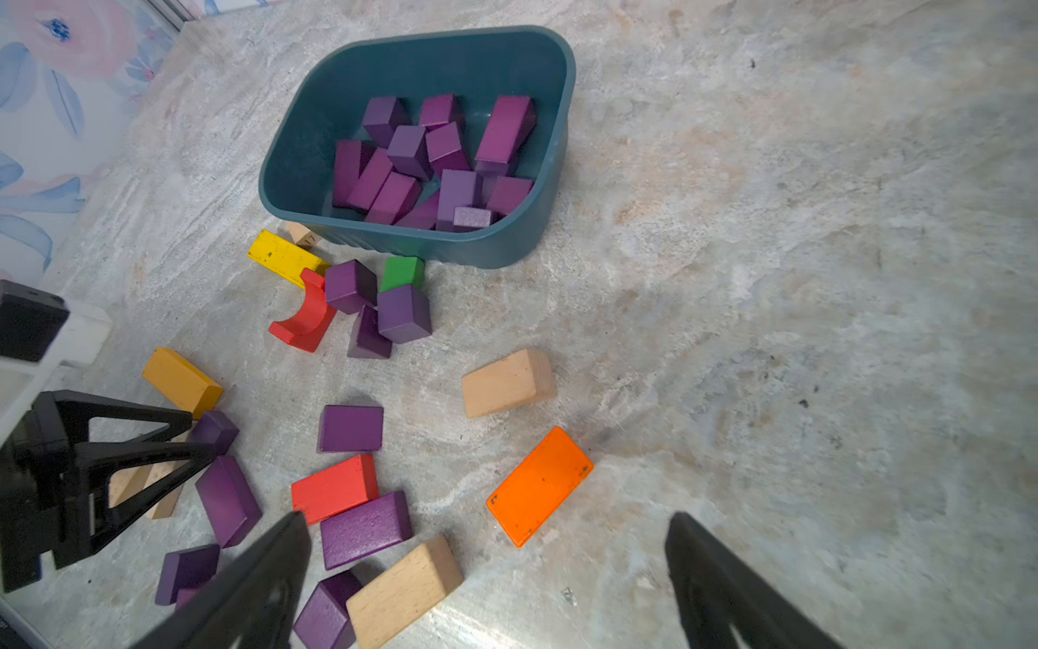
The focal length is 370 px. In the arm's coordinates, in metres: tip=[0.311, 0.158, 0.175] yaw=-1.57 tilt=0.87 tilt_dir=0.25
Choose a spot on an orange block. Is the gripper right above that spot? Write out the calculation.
Orange block: at (557, 465)
Going straight down, the gripper lands at: (560, 501)
Offset right in the image: about -0.001 m
Offset up in the image: about 0.019 m
Image right, in the arm's axes = (cos(yaw), sin(yaw)) = (cos(-1.57), sin(-1.57)) = (0.001, -1.000)
Image up, in the arm's axes = (-sin(yaw), cos(yaw)) = (1.000, 0.001)
Move = offset right * image right + offset up * image up = -0.001 * (0.001, -1.000) + 0.019 * (1.000, 0.001) = (0.019, 0.001) m
New position = tip + move = (0.311, 0.158) + (0.019, 0.001) = (0.330, 0.159) m
Length of the move = sqrt(0.019^2 + 0.001^2) = 0.019 m
Lined up (within 0.02 m)? 0.019 < 0.02, so yes
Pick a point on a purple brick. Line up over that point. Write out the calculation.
Purple brick: at (373, 525)
Going straight down, the gripper lands at: (560, 501)
Offset right in the image: about -0.132 m
Offset up in the image: about -0.018 m
Image right, in the arm's axes = (cos(yaw), sin(yaw)) = (cos(-1.57), sin(-1.57)) = (0.001, -1.000)
Image up, in the arm's axes = (-sin(yaw), cos(yaw)) = (1.000, 0.001)
Move = offset right * image right + offset up * image up = -0.132 * (0.001, -1.000) + (-0.018) * (1.000, 0.001) = (-0.018, 0.132) m
New position = tip + move = (0.311, 0.158) + (-0.018, 0.132) = (0.293, 0.290) m
Length of the move = sqrt((-0.018)^2 + 0.132^2) = 0.133 m
Lined up to begin with (within 0.02 m)? 0.133 >= 0.02, so no
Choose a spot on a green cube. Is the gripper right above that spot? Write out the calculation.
Green cube: at (405, 269)
Going straight down, the gripper lands at: (560, 501)
Offset right in the image: about -0.120 m
Offset up in the image: about 0.162 m
Image right, in the arm's axes = (cos(yaw), sin(yaw)) = (cos(-1.57), sin(-1.57)) = (0.001, -1.000)
Image up, in the arm's axes = (-sin(yaw), cos(yaw)) = (1.000, 0.001)
Move = offset right * image right + offset up * image up = -0.120 * (0.001, -1.000) + 0.162 * (1.000, 0.001) = (0.162, 0.120) m
New position = tip + move = (0.311, 0.158) + (0.162, 0.120) = (0.473, 0.278) m
Length of the move = sqrt(0.162^2 + 0.120^2) = 0.202 m
Lined up (within 0.02 m)? 0.202 >= 0.02, so no
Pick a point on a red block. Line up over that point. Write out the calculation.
Red block: at (304, 328)
Going straight down, the gripper lands at: (560, 501)
Offset right in the image: about -0.215 m
Offset up in the image: about 0.124 m
Image right, in the arm's axes = (cos(yaw), sin(yaw)) = (cos(-1.57), sin(-1.57)) = (0.001, -1.000)
Image up, in the arm's axes = (-sin(yaw), cos(yaw)) = (1.000, 0.001)
Move = offset right * image right + offset up * image up = -0.215 * (0.001, -1.000) + 0.124 * (1.000, 0.001) = (0.124, 0.215) m
New position = tip + move = (0.311, 0.158) + (0.124, 0.215) = (0.435, 0.373) m
Length of the move = sqrt(0.124^2 + 0.215^2) = 0.248 m
Lined up to begin with (within 0.02 m)? 0.248 >= 0.02, so no
